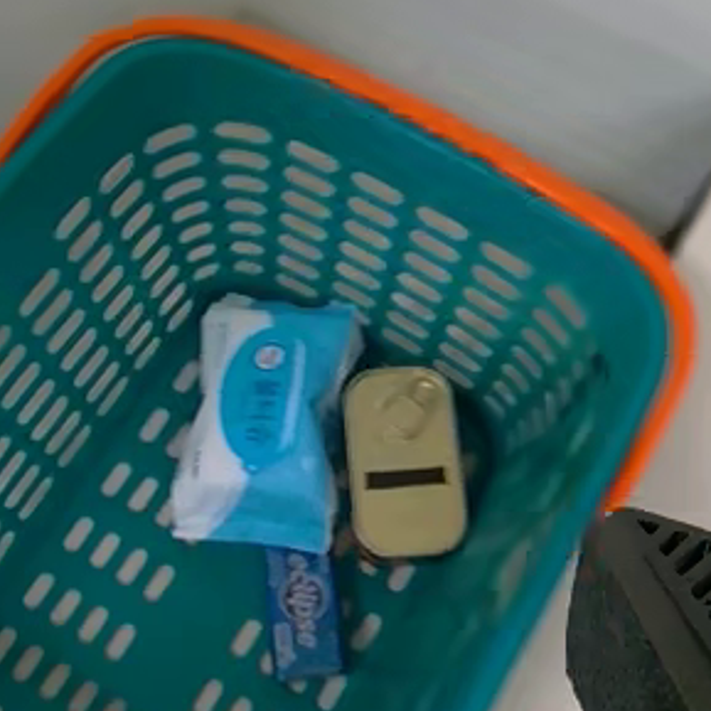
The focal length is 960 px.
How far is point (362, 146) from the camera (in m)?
0.418
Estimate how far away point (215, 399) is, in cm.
50.4
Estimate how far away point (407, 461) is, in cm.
49.6
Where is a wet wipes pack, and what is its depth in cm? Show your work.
Location: (254, 478)
Edges: (247, 541), (283, 305)
Apparent size = √((283 − 247)² + (541 − 305)²) = 239 px
True size ≈ 12.7 cm
Distance = focal length × true size ÷ apparent size = 960 × 12.7 ÷ 239 = 51.0 cm
